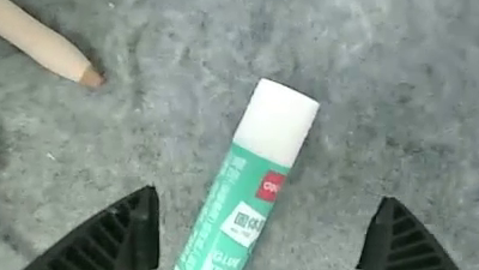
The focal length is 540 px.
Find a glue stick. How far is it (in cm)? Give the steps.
Location: (278, 119)
Endpoints: (207, 200), (262, 225)
Size in the image = sqrt((262 - 207)**2 + (225 - 200)**2) = 60 px
Real size ~ 1.9 cm
Distance from the camera = focal length * real size / size in the image = 540 * 1.9 / 60 = 17.1 cm
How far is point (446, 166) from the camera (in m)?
0.183
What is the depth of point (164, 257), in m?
0.182
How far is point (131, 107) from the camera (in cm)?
18.1
